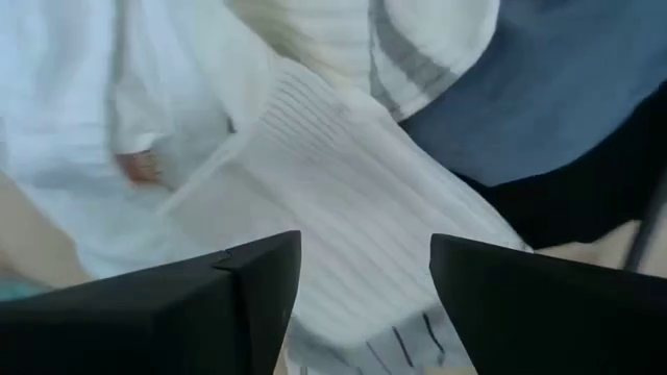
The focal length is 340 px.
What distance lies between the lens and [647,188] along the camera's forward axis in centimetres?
20.0

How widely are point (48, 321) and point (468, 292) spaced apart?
0.078m

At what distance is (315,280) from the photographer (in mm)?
181

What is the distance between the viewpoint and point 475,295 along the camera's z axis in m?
0.077

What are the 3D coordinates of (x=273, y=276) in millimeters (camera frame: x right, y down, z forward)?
(-15, 21, 83)

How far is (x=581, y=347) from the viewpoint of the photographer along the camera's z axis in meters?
0.052

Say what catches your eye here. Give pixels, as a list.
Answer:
- white ribbed sock (314,156)

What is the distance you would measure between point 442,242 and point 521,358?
35mm

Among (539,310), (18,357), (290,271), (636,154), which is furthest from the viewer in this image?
(636,154)

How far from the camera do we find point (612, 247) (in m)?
0.212

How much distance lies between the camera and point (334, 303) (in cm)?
18.5

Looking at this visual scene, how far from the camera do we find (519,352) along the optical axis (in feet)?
0.211

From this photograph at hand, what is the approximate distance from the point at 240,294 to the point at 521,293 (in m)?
0.053

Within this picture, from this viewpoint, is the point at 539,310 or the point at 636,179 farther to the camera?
the point at 636,179

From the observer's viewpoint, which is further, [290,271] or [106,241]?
[106,241]

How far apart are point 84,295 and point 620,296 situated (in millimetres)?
76

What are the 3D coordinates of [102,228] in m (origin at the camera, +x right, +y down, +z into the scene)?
(-0.143, 0.024, 0.206)

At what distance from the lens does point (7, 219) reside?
20.5 centimetres
